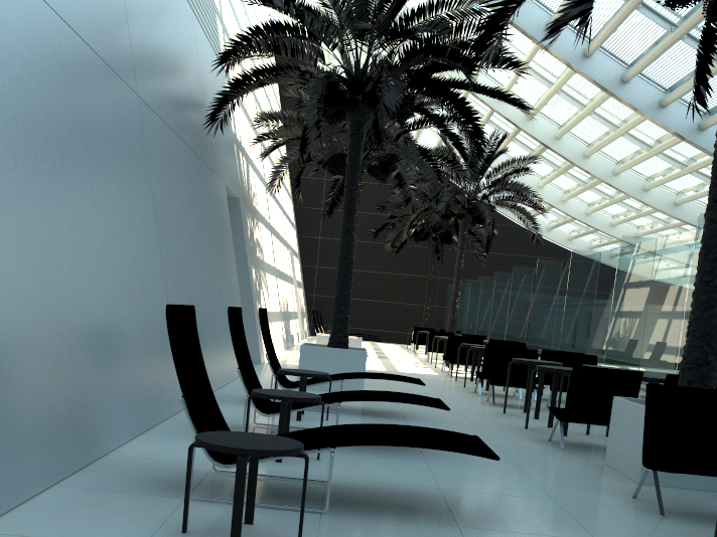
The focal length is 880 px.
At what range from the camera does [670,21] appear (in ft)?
55.2

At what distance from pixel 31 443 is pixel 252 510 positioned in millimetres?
1347

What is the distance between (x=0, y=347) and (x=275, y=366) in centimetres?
605

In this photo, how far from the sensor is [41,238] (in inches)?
221

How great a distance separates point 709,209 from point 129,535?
5951 millimetres

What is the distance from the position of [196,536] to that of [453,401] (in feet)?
30.4

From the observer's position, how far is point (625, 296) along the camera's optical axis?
1307 centimetres

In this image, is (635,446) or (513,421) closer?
(635,446)

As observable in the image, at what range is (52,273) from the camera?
225 inches

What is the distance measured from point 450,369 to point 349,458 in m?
12.2

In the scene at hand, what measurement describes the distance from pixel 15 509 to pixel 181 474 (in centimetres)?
150

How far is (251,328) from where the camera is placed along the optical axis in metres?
17.4

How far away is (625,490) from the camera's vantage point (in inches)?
273

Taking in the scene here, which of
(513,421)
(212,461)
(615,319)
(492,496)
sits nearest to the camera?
(212,461)

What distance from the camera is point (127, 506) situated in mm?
4747

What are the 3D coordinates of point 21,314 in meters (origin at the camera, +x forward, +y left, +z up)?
(5.03, 1.96, -0.26)

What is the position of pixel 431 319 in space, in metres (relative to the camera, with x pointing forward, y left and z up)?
(38.25, -3.14, -2.22)

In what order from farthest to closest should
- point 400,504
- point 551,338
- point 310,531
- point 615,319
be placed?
1. point 551,338
2. point 615,319
3. point 400,504
4. point 310,531

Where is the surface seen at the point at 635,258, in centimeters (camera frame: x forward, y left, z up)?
(1310, -398, 10)

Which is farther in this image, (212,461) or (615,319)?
(615,319)

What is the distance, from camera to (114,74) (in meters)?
8.40

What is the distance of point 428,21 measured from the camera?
13.8m

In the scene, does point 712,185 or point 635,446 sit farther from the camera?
point 712,185
